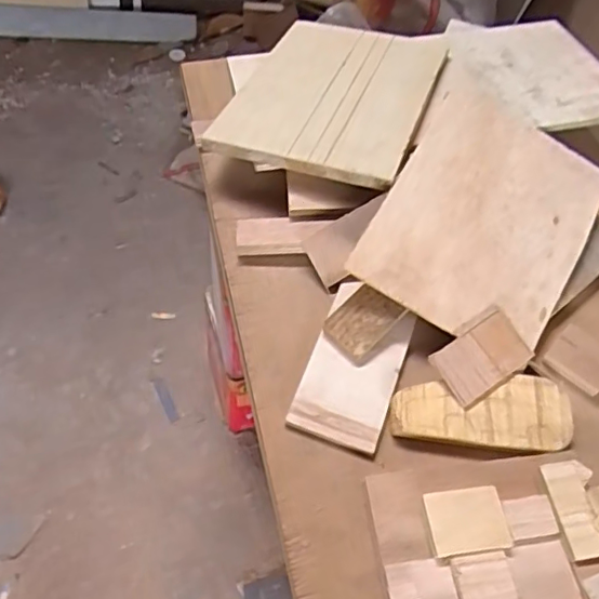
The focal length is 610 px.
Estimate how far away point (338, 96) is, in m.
0.773
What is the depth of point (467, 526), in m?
0.514
